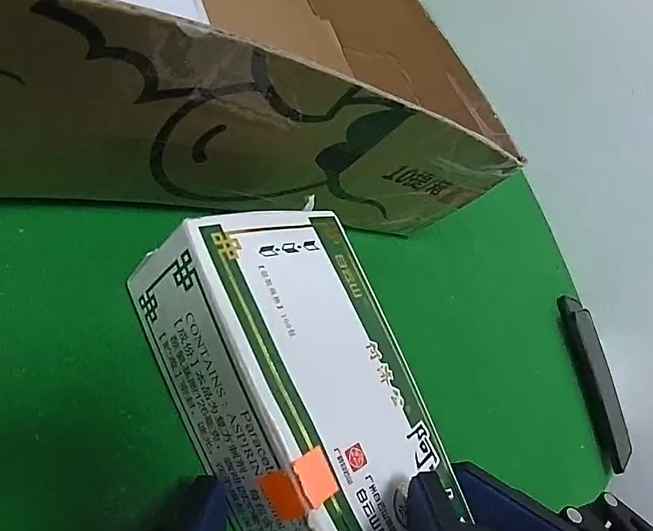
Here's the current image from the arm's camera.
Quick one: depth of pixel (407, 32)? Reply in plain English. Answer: The image puts pixel (407, 32) at a depth of 278 mm.
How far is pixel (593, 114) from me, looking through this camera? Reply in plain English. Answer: The estimated depth of pixel (593, 114) from the camera is 586 mm.
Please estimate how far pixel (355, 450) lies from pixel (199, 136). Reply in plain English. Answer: The distance of pixel (355, 450) from pixel (199, 136) is about 89 mm.
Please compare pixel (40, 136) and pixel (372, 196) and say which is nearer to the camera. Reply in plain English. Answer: Of pixel (40, 136) and pixel (372, 196), nearest the camera position is pixel (40, 136).
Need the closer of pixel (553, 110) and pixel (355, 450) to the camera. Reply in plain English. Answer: Between pixel (553, 110) and pixel (355, 450), the one that comes first in depth is pixel (355, 450).
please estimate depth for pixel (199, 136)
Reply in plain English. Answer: The distance from the camera to pixel (199, 136) comes out to 120 mm.
